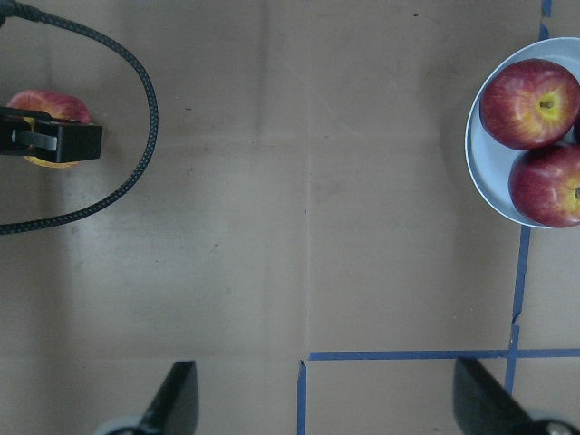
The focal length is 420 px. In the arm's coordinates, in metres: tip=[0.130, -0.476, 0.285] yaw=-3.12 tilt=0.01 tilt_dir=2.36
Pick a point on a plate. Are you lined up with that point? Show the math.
Plate: pixel (490, 159)
Spot straight below the gripper: (301, 238)
Gap right in the picture ~ 0.195 m
Gap up in the picture ~ 0.079 m
Picture right, in the arm's axes = (cos(yaw), sin(yaw)) = (cos(-3.12), sin(-3.12)) = (-1.000, -0.022)
Picture up, in the arm's axes = (-sin(yaw), cos(yaw)) = (0.022, -1.000)
Move = gap right * picture right + gap up * picture up = 0.195 * (-1.000, -0.022) + 0.079 * (0.022, -1.000) = (-0.193, -0.083) m
Goal = tip + move = (0.130, -0.476) + (-0.193, -0.083) = (-0.063, -0.559) m
Distance to move = sqrt((-0.193)**2 + (-0.083)**2) = 0.210 m
Lined up (within 0.02 m)? 0.210 >= 0.02, so no
